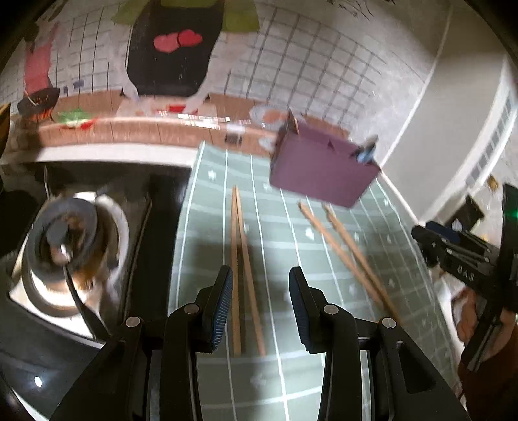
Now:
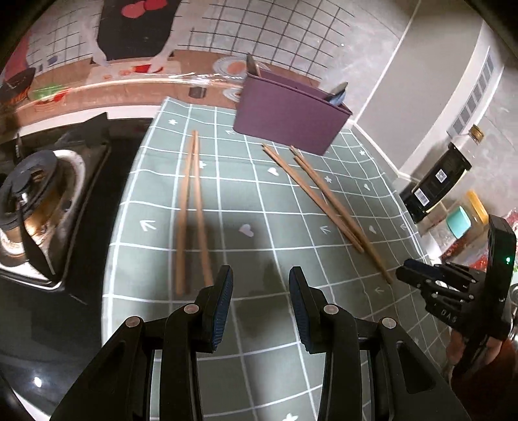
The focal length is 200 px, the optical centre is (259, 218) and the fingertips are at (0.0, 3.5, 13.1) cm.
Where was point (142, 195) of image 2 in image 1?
[192, 259]
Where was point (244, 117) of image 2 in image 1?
[281, 173]
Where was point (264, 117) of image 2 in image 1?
[299, 173]
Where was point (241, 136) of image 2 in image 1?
[278, 192]
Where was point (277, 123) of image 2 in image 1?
[312, 181]
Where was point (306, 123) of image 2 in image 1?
[338, 181]
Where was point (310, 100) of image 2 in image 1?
[344, 159]
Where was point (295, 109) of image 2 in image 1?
[328, 166]
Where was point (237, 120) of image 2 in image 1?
[274, 174]
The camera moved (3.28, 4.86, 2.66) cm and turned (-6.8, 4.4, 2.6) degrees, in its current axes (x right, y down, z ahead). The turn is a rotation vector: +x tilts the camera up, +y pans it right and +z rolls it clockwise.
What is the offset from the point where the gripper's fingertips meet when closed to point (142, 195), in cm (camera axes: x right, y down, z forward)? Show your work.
In image 1: (192, 259)
Lens distortion: too large to triangulate
Estimated depth ≈ 17.8 cm
Right of the camera ≈ -12.0 cm
Down from the camera ≈ -2.4 cm
From the fingertips = (right, down, depth) − fingertips = (-12.0, -2.4, 17.8) − (0.0, 3.5, 13.1) = (-12.0, -5.9, 4.7) cm
Would the fingertips close on that exact spot? no
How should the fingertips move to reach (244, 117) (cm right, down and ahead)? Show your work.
In image 1: (281, 173)
Lens distortion: too large to triangulate
Estimated depth ≈ 28.9 cm
Right of the camera ≈ -2.5 cm
Down from the camera ≈ -16.3 cm
From the fingertips = (right, down, depth) − fingertips = (-2.5, -16.3, 28.9) − (0.0, 3.5, 13.1) = (-2.5, -19.8, 15.8) cm
Would the fingertips close on that exact spot? no
